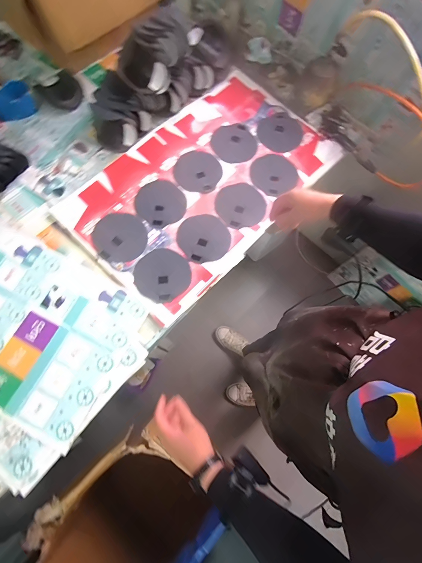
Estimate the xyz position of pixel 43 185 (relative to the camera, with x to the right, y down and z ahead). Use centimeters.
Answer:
(-49.9, -28.5, 84.9)

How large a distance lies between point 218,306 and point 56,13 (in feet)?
5.540

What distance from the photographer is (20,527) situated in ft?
3.760

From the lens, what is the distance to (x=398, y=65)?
80.4 cm

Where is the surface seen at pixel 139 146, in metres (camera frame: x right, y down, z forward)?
(-0.227, -0.426, 0.897)

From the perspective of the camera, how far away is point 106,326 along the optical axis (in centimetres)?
72.8

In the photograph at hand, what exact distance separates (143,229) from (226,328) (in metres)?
0.842

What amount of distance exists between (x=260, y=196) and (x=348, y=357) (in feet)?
1.861

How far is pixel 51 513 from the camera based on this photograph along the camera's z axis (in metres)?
0.762

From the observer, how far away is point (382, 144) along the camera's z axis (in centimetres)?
103.1

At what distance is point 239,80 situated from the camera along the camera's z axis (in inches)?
39.66

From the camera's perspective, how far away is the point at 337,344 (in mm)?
453

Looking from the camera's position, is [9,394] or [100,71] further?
[100,71]

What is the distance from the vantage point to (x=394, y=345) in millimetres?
337

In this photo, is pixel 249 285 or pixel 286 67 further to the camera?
pixel 249 285

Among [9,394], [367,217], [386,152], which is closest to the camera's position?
[367,217]

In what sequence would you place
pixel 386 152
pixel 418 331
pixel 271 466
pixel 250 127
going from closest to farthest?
pixel 418 331 < pixel 250 127 < pixel 386 152 < pixel 271 466

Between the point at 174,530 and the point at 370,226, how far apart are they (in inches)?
51.88

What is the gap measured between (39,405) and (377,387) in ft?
2.359

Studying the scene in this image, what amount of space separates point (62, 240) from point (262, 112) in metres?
0.769

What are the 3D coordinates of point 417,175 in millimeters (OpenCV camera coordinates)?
(770, -394, 1060)
